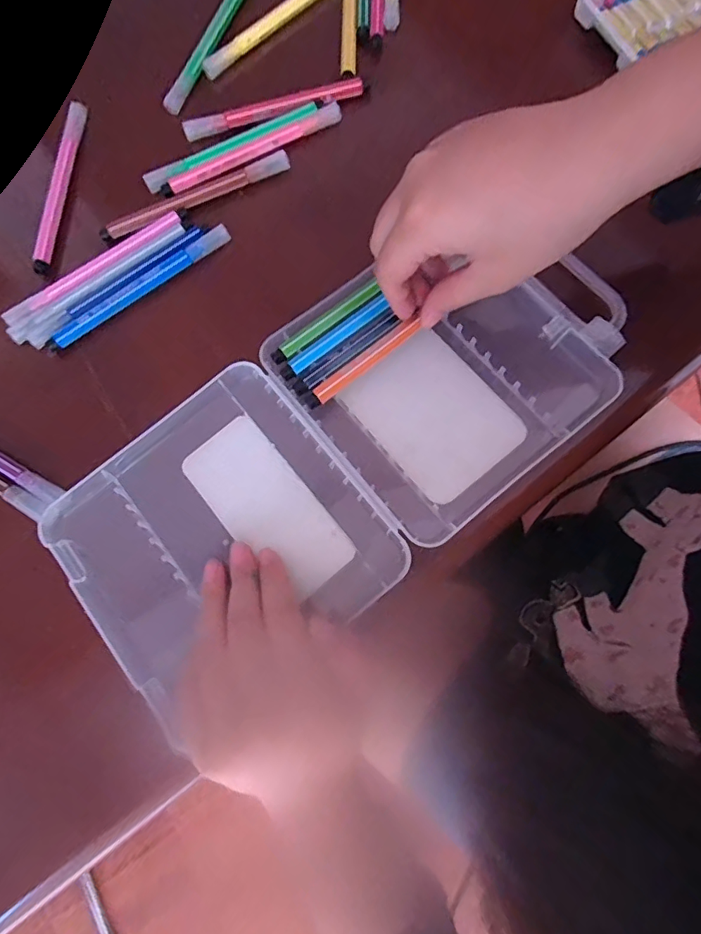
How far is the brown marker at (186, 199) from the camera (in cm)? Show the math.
Opposite edges: (101, 239), (289, 158)
Actual span across the view: about 13.7 cm
Apparent span = sqrt((289 - 101)^2 + (239 - 158)^2) = 205 px
Focal length: about 490 px
Distance from the camera = focal length * actual span / apparent span = 490 * 13.7 / 205 = 32.7 cm
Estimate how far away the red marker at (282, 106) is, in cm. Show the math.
Opposite edges: (183, 132), (365, 85)
Actual span across the view: about 13.3 cm
Apparent span = sqrt((365 - 183)^2 + (132 - 85)^2) = 188 px
Distance from the camera = focal length * actual span / apparent span = 490 * 13.3 / 188 = 34.7 cm
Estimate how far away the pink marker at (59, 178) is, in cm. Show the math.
Opposite edges: (79, 102), (38, 273)
Actual span across the view: about 12.3 cm
Apparent span = sqrt((79 - 38)^2 + (273 - 102)^2) = 176 px
Distance from the camera = focal length * actual span / apparent span = 490 * 12.3 / 176 = 34.2 cm
